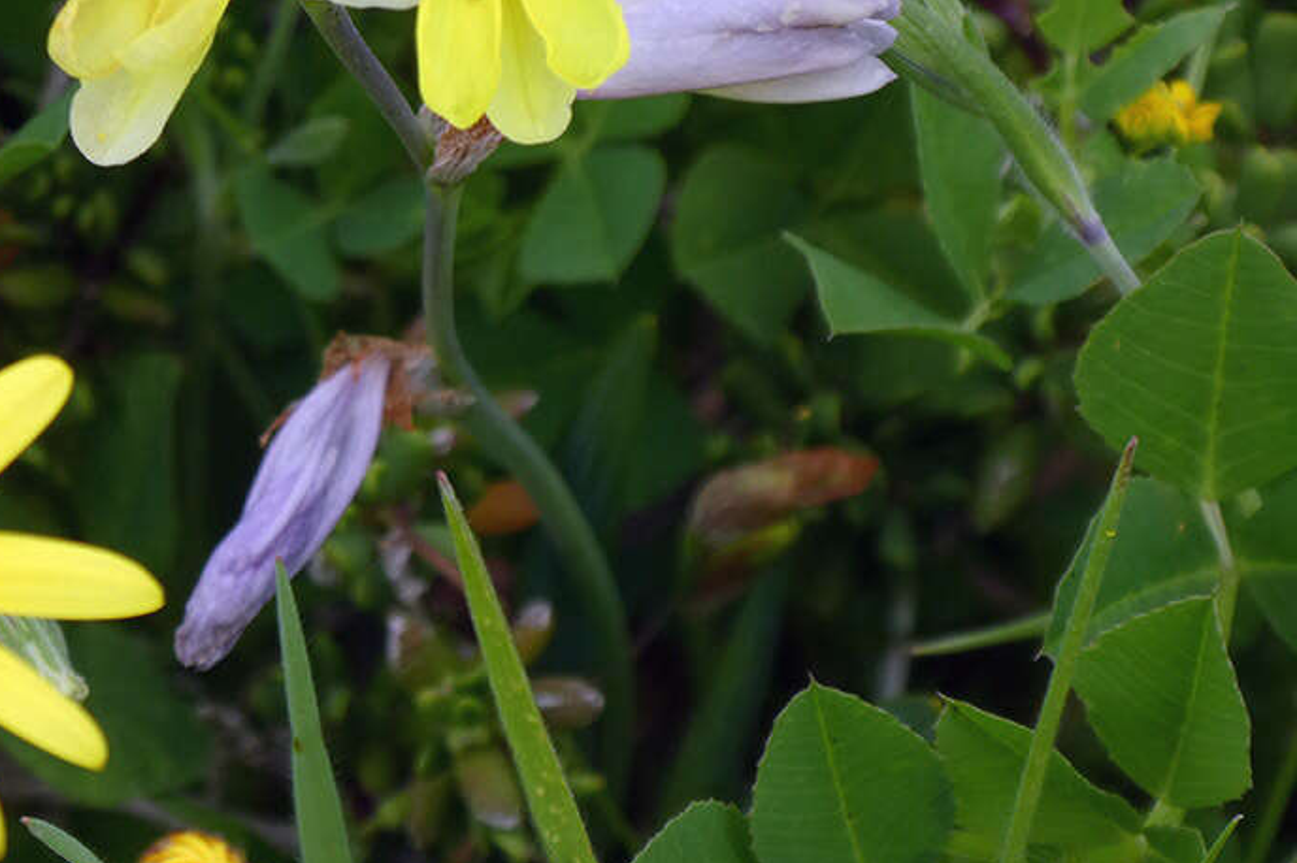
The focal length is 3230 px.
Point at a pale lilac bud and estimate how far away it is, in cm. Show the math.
Position in the image: (751, 21)
Opposite edges: (624, 17), (894, 29)
Size in pixels = √((894 − 624)² + (29 − 17)²) = 270 px
True size ≈ 1.6 cm
Distance from the camera = focal length × true size ÷ size in pixels = 3230 × 1.6 ÷ 270 = 19.1 cm
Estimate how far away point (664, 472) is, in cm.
25.6
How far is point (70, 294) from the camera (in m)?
0.245
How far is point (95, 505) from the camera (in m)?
0.242
